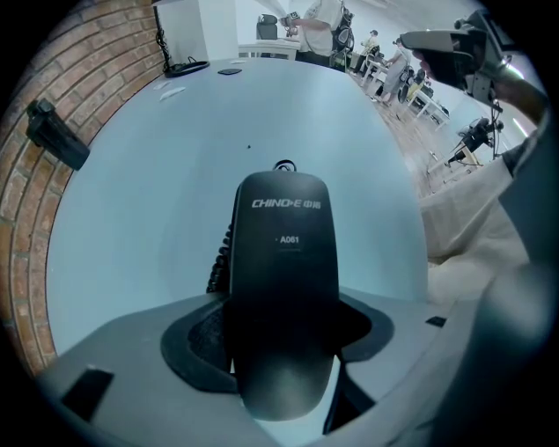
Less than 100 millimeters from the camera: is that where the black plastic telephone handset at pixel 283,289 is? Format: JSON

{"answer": true}

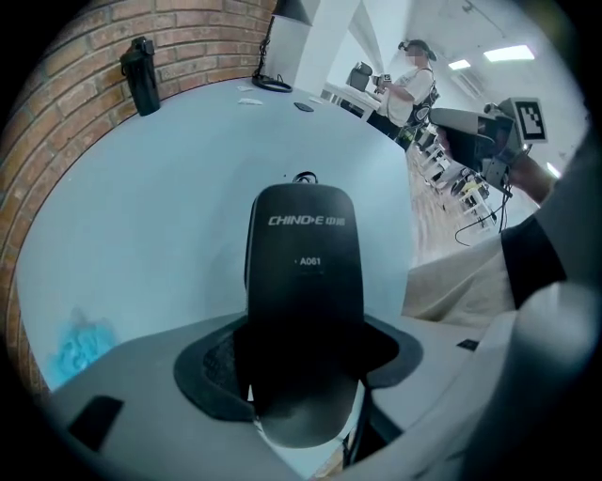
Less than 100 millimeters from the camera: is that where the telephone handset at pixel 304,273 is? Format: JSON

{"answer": true}

